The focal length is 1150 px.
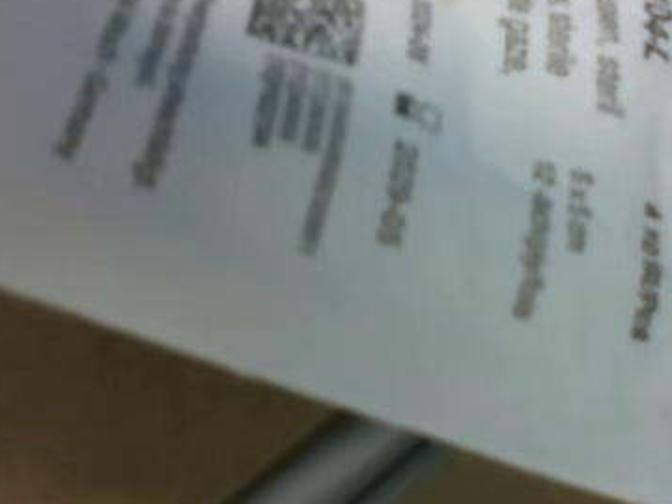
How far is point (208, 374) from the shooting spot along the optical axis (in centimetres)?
11.3

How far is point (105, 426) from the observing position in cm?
11.1

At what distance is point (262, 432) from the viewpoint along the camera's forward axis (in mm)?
109

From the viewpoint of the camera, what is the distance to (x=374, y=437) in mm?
108

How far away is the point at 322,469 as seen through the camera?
0.348ft

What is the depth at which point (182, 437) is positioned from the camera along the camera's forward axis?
10.9cm

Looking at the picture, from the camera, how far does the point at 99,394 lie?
0.11 meters

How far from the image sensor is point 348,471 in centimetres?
10.6

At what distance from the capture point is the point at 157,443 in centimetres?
10.9
